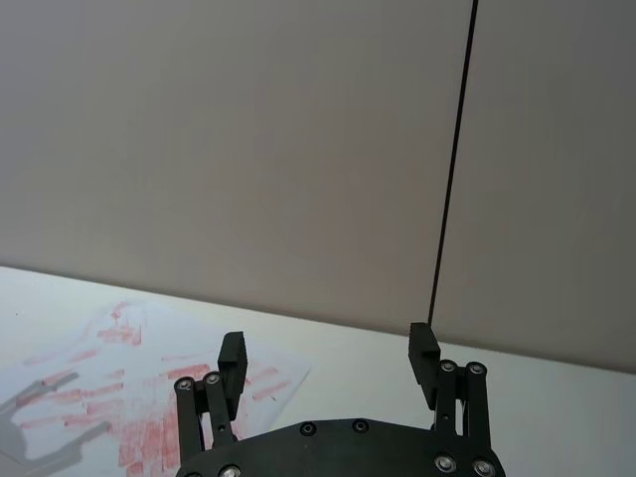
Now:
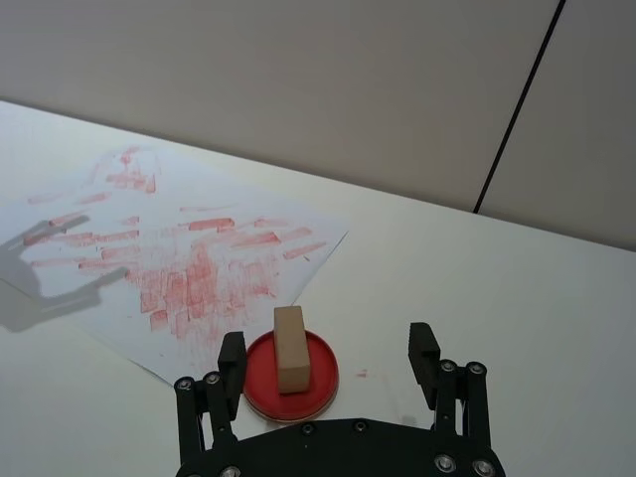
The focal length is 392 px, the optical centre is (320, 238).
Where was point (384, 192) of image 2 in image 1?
[345, 326]
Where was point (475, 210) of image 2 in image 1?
hidden
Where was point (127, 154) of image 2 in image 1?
[118, 309]
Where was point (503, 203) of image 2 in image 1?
[448, 328]
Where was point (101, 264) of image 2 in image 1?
[86, 420]
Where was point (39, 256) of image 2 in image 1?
[29, 417]
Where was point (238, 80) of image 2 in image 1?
[214, 242]
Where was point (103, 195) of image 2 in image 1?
[93, 350]
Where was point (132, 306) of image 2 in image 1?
[111, 460]
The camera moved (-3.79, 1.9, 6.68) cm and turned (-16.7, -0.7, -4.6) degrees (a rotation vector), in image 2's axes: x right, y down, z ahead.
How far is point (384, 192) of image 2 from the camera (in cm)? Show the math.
Same point in image 1: (345, 326)
Lens distortion: small
With the camera's turn undone = (345, 326) rotated by (16.7, 0.7, 4.6) degrees = (347, 212)
Disparity in x = 347 - 384 = -37 px
Pixels from centre = 347 - 320 = 27 px
Depth = (focal length · move right - pixels from centre · move ahead) / disparity = (392 · (-3.79) - 27 · 6.68) / (-37) = (-1485.68 - 180.36) / (-37) = -1666.04 / (-37) = 45.0 cm
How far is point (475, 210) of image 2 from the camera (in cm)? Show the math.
Same point in image 1: hidden, so can't triangulate
Depth ≈ 42.6 cm
